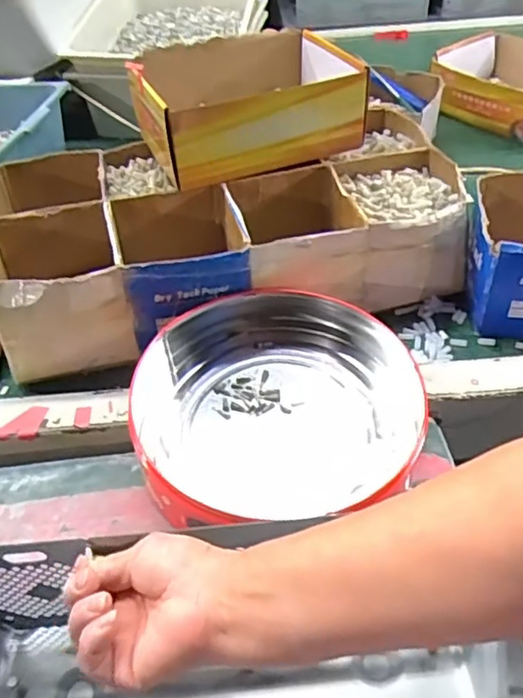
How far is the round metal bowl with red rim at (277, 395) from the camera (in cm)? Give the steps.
Edges: (129, 409), (428, 409)
Physical size ≈ 27.7 cm
Size in the image = 428 - 129 = 299 px
Focal length ≈ 620 px
Depth = focal length · physical size / size in the image = 620 · 27.7 / 299 = 57.4 cm
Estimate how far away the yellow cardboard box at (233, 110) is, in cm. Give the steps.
Edges: (137, 123), (369, 75)
Physical size ≈ 28.0 cm
Size in the image = √((369 - 137)² + (123 - 75)²) = 237 px
Depth = focal length · physical size / size in the image = 620 · 28.0 / 237 = 73.2 cm
